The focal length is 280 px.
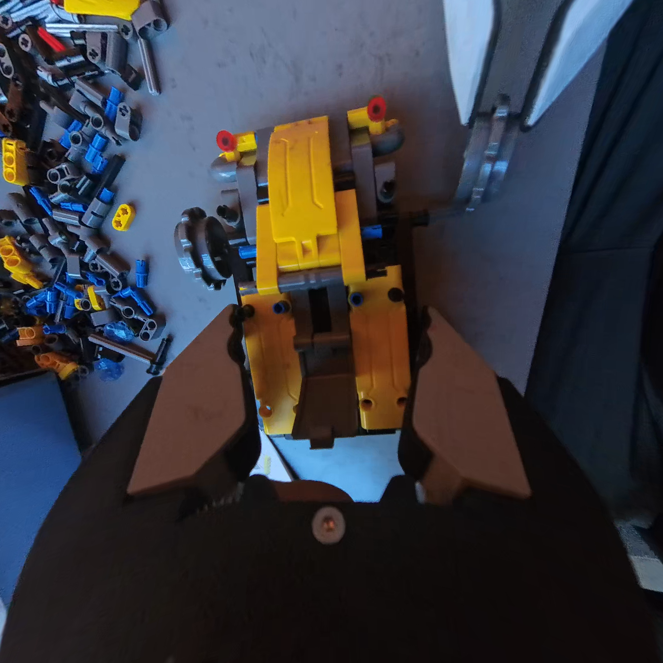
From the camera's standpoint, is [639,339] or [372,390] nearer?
[372,390]

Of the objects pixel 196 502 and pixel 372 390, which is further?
pixel 372 390

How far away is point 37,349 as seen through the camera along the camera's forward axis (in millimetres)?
178

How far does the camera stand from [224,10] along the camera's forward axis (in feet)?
0.450

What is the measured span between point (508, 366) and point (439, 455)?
0.386 ft

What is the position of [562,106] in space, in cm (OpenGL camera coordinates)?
(10.9, 10.6, -13.1)

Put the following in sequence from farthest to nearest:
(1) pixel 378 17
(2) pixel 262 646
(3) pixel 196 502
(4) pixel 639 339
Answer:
1. (4) pixel 639 339
2. (1) pixel 378 17
3. (3) pixel 196 502
4. (2) pixel 262 646

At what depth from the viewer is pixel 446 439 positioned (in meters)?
0.069

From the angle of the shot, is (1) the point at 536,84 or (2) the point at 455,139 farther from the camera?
(2) the point at 455,139

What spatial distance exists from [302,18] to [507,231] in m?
0.145

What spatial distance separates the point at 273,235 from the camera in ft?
0.341

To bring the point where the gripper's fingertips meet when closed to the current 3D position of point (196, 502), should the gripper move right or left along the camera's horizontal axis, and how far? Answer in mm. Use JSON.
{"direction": "left", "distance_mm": 29}

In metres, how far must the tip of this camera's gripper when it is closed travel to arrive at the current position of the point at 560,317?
0.240

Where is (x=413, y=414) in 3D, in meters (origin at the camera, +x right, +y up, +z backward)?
(0.022, -0.022, -0.075)

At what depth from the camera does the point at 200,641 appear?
38 millimetres

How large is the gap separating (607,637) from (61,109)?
269 mm

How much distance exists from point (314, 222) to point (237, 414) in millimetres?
70

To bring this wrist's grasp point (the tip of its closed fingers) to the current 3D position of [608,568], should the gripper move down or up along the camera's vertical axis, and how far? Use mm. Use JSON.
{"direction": "down", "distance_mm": 56}

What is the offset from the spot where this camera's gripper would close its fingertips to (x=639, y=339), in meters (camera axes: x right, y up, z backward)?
(0.258, -0.022, -0.080)

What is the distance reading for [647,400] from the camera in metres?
0.234

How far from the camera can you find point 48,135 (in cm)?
15.6

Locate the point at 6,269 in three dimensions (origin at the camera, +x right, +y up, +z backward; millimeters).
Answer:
(-200, 38, -171)

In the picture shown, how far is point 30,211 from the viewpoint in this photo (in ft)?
0.527

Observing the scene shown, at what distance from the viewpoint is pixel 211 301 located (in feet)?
0.547

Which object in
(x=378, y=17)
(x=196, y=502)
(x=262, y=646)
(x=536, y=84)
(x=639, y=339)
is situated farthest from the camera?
(x=639, y=339)

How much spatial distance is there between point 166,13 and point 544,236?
0.221 metres

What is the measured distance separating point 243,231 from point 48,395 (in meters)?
0.163
